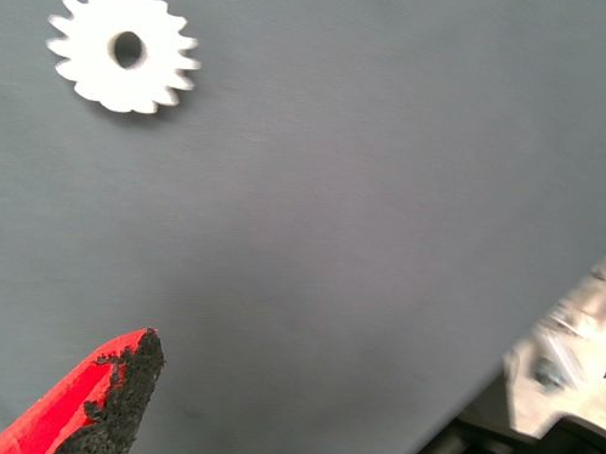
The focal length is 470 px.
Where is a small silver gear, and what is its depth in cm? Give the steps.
Position in the image: (114, 13)
Opposite edges: (50, 21), (182, 74)
Span in the image = sqrt((182 - 50)**2 + (74 - 21)**2) = 142 px
Real span ~ 4.7 cm
Depth = focal length * real span / span in the image = 470 * 4.7 / 142 = 15.6 cm
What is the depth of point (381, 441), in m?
0.224
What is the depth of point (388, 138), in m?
0.224
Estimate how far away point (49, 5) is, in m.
0.171
